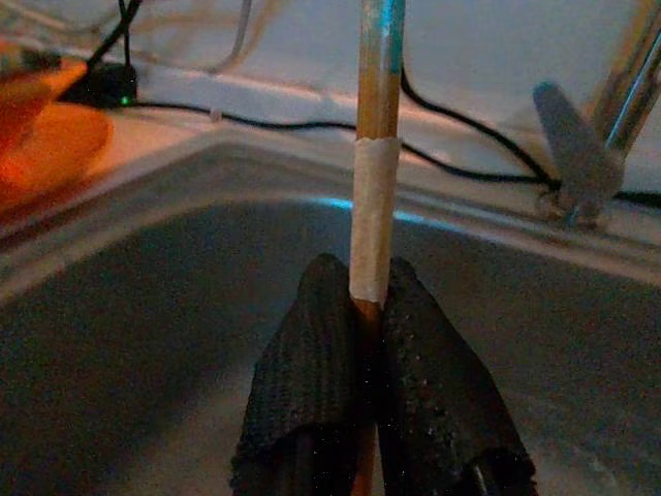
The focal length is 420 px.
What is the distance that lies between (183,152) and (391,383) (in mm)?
285

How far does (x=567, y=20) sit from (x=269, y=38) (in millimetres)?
217

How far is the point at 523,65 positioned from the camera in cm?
27.3

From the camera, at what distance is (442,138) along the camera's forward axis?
30.8 centimetres

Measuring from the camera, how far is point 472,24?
274 mm

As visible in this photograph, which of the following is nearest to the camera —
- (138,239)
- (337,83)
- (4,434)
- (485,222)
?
(4,434)

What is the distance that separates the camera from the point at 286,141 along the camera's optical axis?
343mm

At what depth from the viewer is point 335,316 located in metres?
0.071

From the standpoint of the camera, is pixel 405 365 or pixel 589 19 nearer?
pixel 405 365

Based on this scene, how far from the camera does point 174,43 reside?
368mm

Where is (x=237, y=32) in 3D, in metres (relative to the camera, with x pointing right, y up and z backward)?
(-0.075, 0.175, -0.343)

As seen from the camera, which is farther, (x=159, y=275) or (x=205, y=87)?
(x=205, y=87)

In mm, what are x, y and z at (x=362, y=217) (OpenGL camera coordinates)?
(7, 5, -77)

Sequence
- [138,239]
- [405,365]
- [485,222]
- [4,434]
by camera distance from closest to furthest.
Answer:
[405,365], [4,434], [138,239], [485,222]

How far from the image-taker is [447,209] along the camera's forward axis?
10.61 inches

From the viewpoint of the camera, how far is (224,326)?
27.4 centimetres

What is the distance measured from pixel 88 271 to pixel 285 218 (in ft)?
0.381

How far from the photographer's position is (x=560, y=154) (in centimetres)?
22.6

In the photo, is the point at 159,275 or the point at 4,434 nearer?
the point at 4,434

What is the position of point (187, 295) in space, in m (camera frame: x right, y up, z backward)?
(-0.084, -0.032, -0.248)

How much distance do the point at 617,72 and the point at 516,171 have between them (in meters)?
0.083

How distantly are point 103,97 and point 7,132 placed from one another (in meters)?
0.191

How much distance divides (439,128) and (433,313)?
0.261 meters
